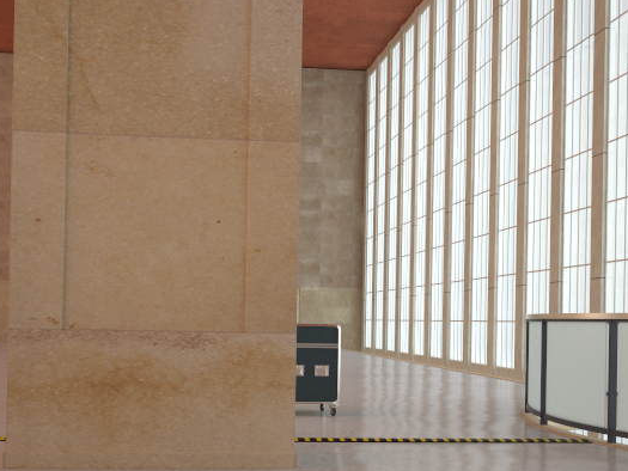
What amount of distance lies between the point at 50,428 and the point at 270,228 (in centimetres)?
313

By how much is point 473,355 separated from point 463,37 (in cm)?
1353

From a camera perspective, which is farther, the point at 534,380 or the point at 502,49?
the point at 502,49

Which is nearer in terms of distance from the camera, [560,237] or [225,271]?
[225,271]

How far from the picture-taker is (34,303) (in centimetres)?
1101

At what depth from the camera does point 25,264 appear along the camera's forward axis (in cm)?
1103

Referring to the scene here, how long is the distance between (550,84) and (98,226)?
2597 centimetres

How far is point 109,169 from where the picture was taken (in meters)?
11.3

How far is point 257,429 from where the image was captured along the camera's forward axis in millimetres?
11222

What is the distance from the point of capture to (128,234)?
11.2 meters

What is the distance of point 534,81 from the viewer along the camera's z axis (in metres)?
36.3

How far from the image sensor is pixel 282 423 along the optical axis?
36.9ft

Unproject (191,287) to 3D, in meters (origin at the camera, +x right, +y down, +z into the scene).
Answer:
(-1.30, 0.56, 11.27)

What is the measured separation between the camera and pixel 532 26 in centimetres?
3665

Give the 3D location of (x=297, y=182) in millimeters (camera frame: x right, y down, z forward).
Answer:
(-182, -567, 11485)

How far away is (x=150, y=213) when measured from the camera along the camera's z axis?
11.3 m

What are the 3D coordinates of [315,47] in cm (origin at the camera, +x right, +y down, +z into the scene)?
(6, -1077, 6179)

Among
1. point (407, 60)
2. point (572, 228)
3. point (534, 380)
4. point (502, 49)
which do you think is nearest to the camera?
point (534, 380)

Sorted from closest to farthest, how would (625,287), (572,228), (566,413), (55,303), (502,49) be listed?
(55,303) → (566,413) → (625,287) → (572,228) → (502,49)

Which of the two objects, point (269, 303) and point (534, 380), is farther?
point (534, 380)

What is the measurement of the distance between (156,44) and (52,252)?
2472 millimetres

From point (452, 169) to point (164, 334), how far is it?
36.1 m

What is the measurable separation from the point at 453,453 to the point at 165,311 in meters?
4.08
